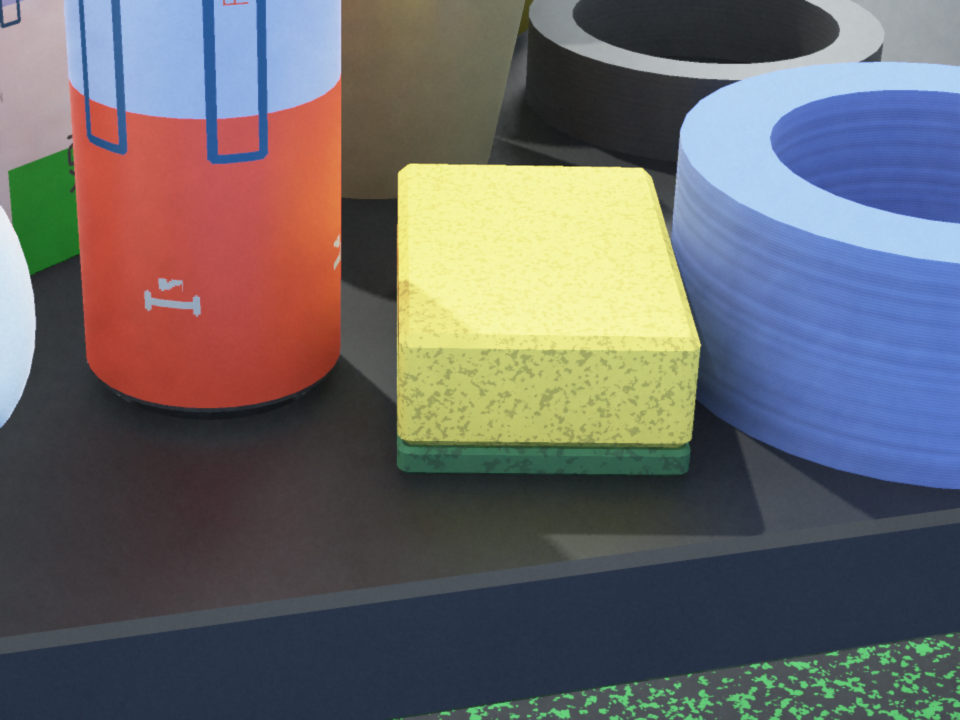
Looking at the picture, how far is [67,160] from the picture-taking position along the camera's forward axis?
0.46 m

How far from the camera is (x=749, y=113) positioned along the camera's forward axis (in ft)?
1.44

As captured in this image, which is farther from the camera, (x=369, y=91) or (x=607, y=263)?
(x=369, y=91)

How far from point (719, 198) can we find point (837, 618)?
8.5 centimetres

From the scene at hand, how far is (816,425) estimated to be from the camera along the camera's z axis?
397mm

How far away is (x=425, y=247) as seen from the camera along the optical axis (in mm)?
412

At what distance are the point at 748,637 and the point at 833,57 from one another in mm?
216

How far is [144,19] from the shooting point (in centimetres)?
36.5

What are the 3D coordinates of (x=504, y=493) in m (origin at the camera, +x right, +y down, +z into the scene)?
(0.005, 0.026, 0.386)

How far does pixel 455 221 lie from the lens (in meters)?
0.42

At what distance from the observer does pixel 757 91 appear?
0.45 metres

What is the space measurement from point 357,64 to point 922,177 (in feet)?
0.45

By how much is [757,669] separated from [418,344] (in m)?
1.12

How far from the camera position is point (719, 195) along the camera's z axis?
399 millimetres

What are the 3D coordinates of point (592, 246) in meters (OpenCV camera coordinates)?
(0.023, -0.023, 0.416)

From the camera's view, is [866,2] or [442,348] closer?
[442,348]
